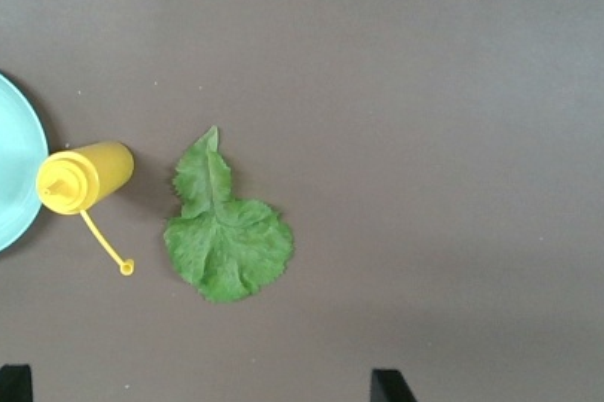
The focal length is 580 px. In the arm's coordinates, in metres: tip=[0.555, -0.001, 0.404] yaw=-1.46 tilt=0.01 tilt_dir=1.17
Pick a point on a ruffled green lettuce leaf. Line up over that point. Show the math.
Ruffled green lettuce leaf: at (226, 230)
Spot straight below the gripper: (234, 187)
Offset right in the image ≈ -0.007 m
Offset up in the image ≈ -0.039 m
Image right, in the arm's axes = (cos(yaw), sin(yaw)) = (cos(-1.46), sin(-1.46)) = (0.111, -0.994)
Image up, in the arm's axes = (-sin(yaw), cos(yaw)) = (0.994, 0.111)
Move = offset right × image right + offset up × image up = -0.007 × (0.111, -0.994) + (-0.039) × (0.994, 0.111) = (-0.040, 0.003) m
New position = tip + move = (0.555, -0.001) + (-0.040, 0.003) = (0.515, 0.002) m
Distance to move = √((-0.040)² + 0.003²) = 0.040 m
Lined up before moving (within 0.02 m)? 0.040 ≥ 0.02, so no
